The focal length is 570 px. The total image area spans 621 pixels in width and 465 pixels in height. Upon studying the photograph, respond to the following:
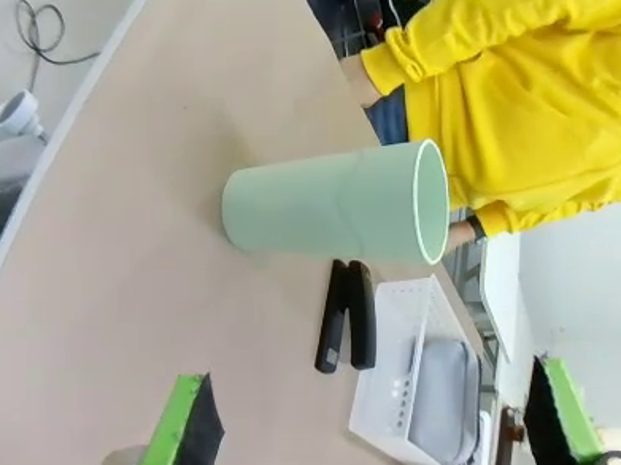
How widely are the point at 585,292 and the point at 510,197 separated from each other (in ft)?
8.79

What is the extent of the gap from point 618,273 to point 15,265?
129.62 inches

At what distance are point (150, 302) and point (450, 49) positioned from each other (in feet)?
2.00

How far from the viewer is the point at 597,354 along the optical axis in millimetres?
3553

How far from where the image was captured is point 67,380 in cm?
30.7

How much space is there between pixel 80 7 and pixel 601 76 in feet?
4.01

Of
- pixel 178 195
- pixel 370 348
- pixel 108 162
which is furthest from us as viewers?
pixel 370 348

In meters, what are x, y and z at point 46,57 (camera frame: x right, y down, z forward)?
(-0.637, -0.415, 1.238)

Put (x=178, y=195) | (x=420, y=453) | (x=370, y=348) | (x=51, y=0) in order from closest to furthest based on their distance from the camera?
(x=178, y=195), (x=370, y=348), (x=420, y=453), (x=51, y=0)

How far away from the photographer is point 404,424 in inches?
23.97

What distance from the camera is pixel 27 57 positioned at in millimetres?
1189

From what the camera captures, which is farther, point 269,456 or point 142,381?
point 269,456

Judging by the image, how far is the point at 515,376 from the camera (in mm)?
2433

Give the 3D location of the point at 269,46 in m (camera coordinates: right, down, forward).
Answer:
(-0.040, -0.172, 0.512)

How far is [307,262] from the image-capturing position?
1.863ft

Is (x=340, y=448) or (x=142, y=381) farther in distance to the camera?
(x=340, y=448)

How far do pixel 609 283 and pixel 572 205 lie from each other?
98.40 inches

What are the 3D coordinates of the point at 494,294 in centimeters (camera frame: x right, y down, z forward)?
(53.1, 18.0, 159.1)

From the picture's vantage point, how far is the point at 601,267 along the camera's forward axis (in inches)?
116.42

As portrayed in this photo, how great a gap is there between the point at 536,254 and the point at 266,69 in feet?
9.45

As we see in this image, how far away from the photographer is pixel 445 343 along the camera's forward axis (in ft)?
2.77

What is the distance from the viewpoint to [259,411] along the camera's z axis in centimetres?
48.1

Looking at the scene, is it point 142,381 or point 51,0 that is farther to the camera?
point 51,0
